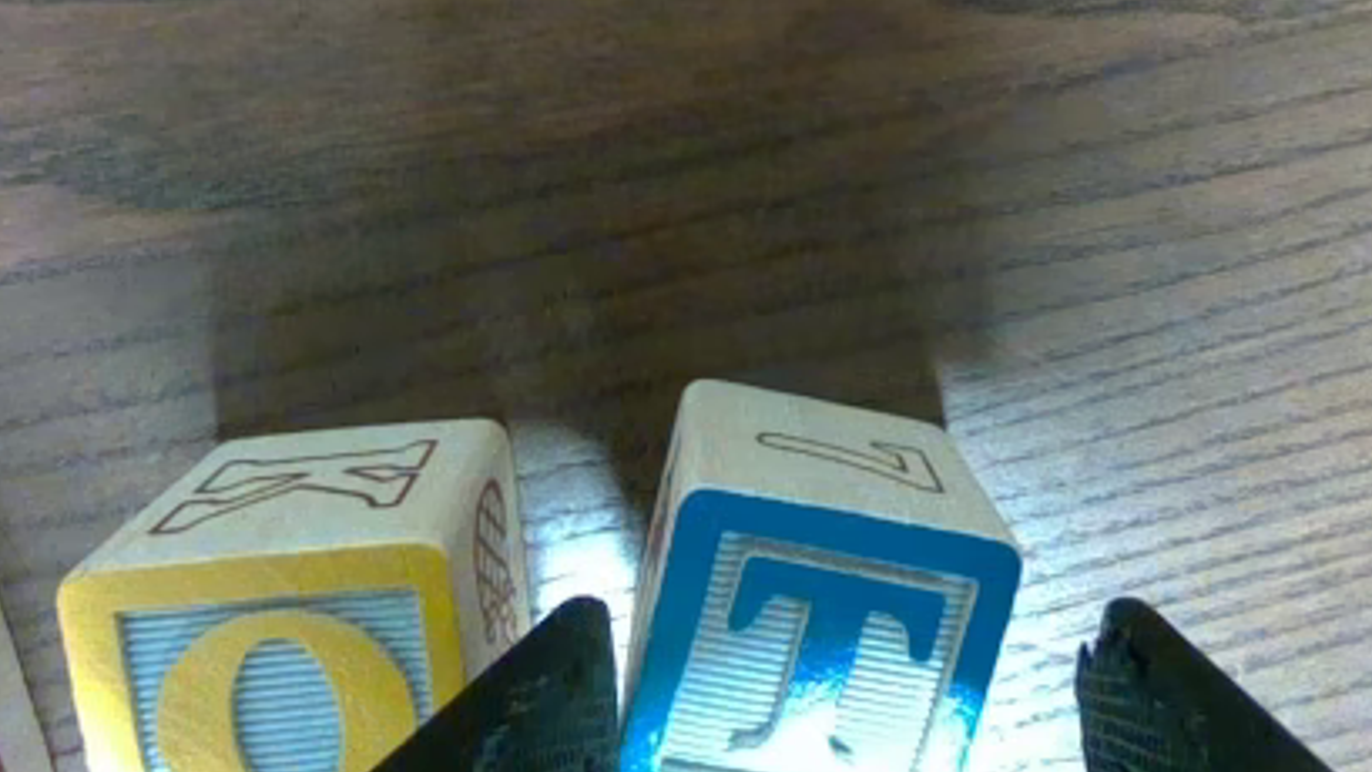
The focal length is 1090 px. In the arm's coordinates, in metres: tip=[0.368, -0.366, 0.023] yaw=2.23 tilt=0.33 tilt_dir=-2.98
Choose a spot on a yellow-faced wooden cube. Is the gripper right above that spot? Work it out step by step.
Yellow-faced wooden cube: pixel (286, 612)
Where the gripper would land: (831, 662)
Offset right in the picture ≈ -0.043 m
Offset up in the picture ≈ 0.008 m
Picture right, in the arm's axes = (cos(yaw), sin(yaw)) = (cos(2.23), sin(2.23)) = (-0.612, 0.790)
Picture up, in the arm's axes = (-sin(yaw), cos(yaw)) = (-0.790, -0.612)
Move = offset right × picture right + offset up × picture up = -0.043 × (-0.612, 0.790) + 0.008 × (-0.790, -0.612) = (0.020, -0.039) m
New position = tip + move = (0.368, -0.366) + (0.020, -0.039) = (0.388, -0.405) m
Distance to move = √(0.020² + (-0.039)²) = 0.044 m
Lined up (within 0.02 m)? 0.044 ≥ 0.02, so no
